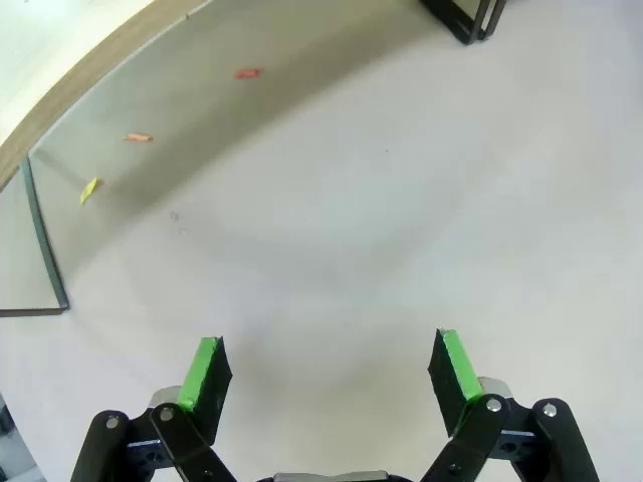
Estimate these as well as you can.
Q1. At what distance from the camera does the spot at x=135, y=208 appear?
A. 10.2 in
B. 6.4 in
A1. A.

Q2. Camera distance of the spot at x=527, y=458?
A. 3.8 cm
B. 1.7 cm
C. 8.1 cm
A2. C.

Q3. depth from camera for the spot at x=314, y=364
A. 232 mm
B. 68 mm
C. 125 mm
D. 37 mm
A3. A.

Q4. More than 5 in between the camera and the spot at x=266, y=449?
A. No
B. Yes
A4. B.

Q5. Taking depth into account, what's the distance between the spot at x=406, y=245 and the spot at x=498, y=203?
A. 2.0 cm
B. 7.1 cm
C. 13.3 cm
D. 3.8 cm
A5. B.

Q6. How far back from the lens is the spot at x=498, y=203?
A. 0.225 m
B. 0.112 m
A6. A.

